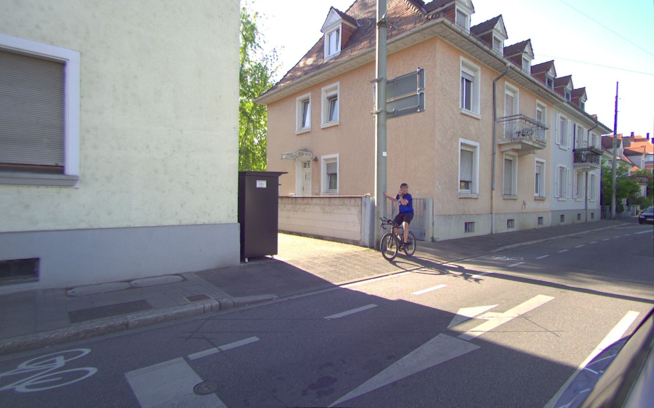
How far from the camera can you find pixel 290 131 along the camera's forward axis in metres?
19.0

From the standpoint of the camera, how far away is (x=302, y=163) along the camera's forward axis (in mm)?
18620

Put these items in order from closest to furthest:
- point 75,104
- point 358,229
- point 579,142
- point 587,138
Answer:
point 75,104
point 358,229
point 579,142
point 587,138

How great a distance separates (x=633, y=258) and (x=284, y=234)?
1044cm

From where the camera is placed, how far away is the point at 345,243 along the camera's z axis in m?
10.3

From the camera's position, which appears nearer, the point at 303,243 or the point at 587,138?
the point at 303,243

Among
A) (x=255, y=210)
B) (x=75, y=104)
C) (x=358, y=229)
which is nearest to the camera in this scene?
(x=75, y=104)

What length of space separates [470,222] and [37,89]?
46.3ft

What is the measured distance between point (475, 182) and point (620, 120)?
2704cm

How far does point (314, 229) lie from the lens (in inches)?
469

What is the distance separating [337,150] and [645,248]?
11836 mm

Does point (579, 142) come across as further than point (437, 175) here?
Yes

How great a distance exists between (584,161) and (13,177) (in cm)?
2891

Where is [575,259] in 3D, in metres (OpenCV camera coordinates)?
(6.70, 1.52, 8.94)

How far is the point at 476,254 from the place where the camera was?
9869 mm

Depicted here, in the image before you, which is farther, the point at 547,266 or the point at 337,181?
the point at 337,181

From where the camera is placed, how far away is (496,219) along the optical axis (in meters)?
15.1

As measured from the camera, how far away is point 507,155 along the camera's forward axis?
16.1 metres

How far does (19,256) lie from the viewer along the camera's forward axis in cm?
494

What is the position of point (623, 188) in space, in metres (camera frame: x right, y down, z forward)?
(27.73, -1.05, 31.15)

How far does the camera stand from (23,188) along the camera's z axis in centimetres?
502

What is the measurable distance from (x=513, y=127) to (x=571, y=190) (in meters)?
9.33

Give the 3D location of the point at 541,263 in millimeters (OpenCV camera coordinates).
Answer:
(5429, 1518, 8401)
